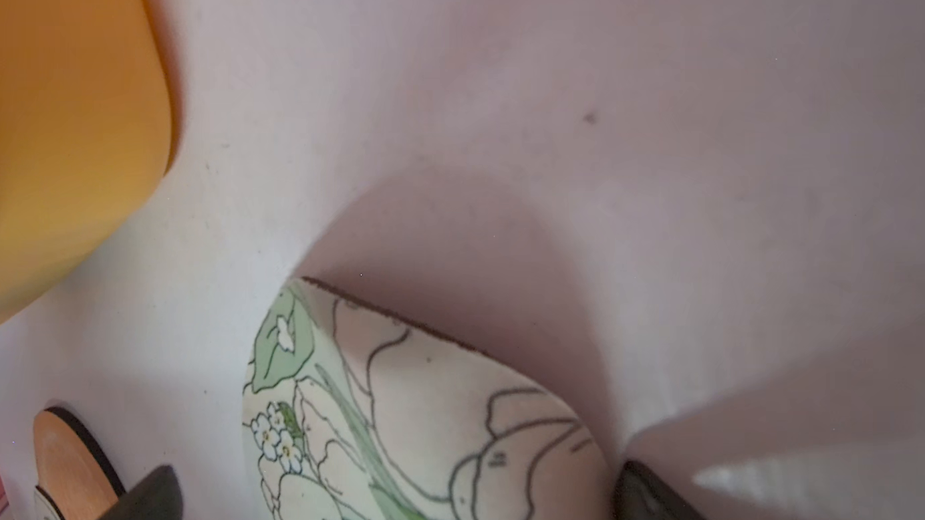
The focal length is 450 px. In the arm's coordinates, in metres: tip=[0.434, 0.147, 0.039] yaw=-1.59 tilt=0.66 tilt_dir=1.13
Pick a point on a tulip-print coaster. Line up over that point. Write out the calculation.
Tulip-print coaster: at (434, 478)
Spot straight below the gripper: (430, 469)
Gap right in the image ≈ 0.001 m
Gap up in the image ≈ -0.001 m
Image right, in the arm's axes = (cos(yaw), sin(yaw)) = (cos(-1.59), sin(-1.59)) = (-0.019, -1.000)
Image up, in the arm's axes = (-sin(yaw), cos(yaw)) = (1.000, -0.019)
Move = gap right × image right + gap up × image up = 0.001 × (-0.019, -1.000) + (-0.001) × (1.000, -0.019) = (-0.001, -0.001) m
Goal = tip + move = (0.434, 0.147) + (-0.001, -0.001) = (0.433, 0.146) m
Distance to move = √((-0.001)² + (-0.001)²) = 0.001 m
Lined up before moving (within 0.02 m)? 0.001 < 0.02, so yes
